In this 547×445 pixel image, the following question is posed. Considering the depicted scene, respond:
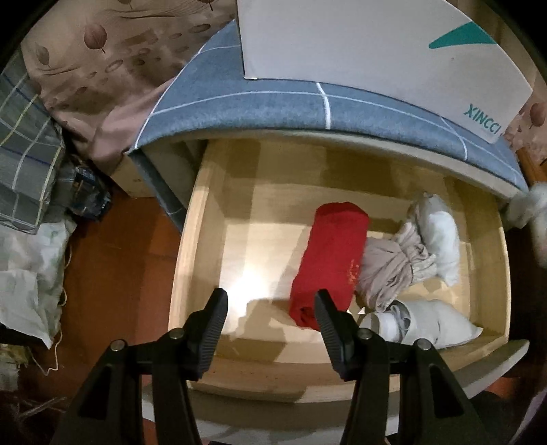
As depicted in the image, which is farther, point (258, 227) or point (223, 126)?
point (258, 227)

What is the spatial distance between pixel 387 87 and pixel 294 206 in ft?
0.556

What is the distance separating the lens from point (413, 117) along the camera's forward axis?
112 mm

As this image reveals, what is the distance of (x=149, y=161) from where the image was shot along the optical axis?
0.141m

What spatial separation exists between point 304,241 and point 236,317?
11.2 centimetres

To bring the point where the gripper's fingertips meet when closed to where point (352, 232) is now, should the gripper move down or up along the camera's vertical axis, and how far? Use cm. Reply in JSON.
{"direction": "up", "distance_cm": 3.7}

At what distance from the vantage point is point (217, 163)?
0.194m

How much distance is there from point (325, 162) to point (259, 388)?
27.2cm

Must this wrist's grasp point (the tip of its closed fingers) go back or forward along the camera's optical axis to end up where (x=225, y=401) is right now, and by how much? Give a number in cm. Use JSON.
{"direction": "back", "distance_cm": 2.0}

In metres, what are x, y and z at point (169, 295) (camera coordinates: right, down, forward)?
(-0.282, 0.167, 0.521)

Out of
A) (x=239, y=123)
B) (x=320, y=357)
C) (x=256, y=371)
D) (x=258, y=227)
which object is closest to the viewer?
(x=239, y=123)

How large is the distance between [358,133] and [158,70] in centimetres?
52.1

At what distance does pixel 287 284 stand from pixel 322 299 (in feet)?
0.398

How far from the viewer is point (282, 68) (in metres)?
0.123

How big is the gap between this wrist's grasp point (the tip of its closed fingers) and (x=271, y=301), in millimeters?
91

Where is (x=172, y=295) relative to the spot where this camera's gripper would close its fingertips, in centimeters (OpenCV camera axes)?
(-7.5, 1.2, 1.4)

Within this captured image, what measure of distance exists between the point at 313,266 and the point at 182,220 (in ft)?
0.569

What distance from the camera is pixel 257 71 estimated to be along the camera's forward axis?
12.6 centimetres

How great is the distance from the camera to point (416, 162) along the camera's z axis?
118 millimetres

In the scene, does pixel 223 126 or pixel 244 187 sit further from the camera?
pixel 244 187

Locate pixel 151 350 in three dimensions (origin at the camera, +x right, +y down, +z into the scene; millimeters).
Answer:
(-48, 47, 66)

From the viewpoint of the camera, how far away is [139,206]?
2.016ft

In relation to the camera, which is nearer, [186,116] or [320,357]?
[186,116]

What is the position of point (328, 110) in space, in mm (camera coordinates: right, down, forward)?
(35, -75, 107)

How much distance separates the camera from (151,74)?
1.131 feet

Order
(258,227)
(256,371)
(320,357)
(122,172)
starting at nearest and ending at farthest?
1. (256,371)
2. (320,357)
3. (258,227)
4. (122,172)

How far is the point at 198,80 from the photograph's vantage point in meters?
0.135
